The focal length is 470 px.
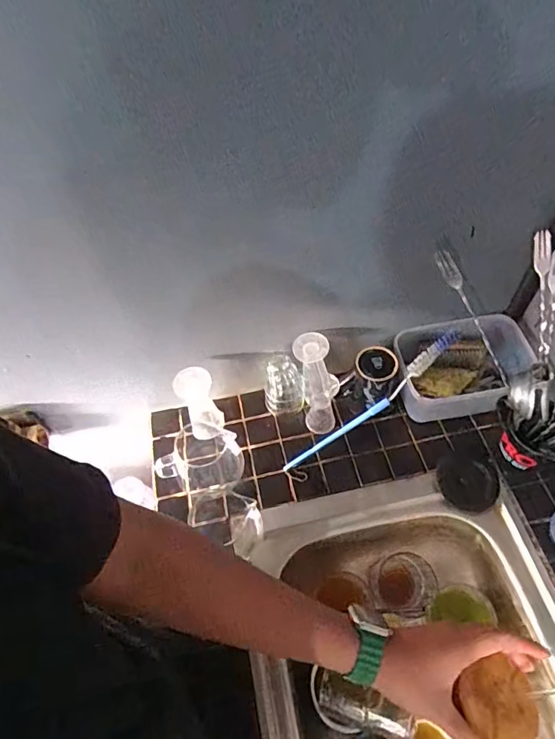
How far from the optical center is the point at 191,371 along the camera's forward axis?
0.66 m

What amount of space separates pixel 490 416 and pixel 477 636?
38.5cm

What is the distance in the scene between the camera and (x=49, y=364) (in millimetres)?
654

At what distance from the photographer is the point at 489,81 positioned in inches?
17.89

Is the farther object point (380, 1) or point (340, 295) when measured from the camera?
point (340, 295)

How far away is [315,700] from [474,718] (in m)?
0.22

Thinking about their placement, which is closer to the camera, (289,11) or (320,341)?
(289,11)

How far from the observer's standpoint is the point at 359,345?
74.3 cm

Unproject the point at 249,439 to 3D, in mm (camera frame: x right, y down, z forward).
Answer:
(-46, 113, 753)

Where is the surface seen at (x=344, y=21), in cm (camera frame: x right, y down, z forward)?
(4.5, -23.6, 31.6)

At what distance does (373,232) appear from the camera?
1.943 ft

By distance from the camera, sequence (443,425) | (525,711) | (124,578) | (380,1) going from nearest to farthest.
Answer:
1. (380,1)
2. (124,578)
3. (525,711)
4. (443,425)

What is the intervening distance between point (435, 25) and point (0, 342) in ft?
1.94

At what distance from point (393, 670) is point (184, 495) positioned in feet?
1.22

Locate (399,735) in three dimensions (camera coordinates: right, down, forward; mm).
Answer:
(139, 419, 533)

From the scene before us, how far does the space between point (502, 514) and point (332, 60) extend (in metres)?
0.60

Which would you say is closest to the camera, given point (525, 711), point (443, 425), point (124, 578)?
point (124, 578)

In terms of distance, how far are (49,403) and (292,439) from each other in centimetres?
37.5

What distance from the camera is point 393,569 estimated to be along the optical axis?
707 mm

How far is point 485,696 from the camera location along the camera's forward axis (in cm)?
43.4

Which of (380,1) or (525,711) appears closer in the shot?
(380,1)

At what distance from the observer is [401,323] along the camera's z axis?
71.9 centimetres

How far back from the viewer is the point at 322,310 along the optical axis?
0.68 metres
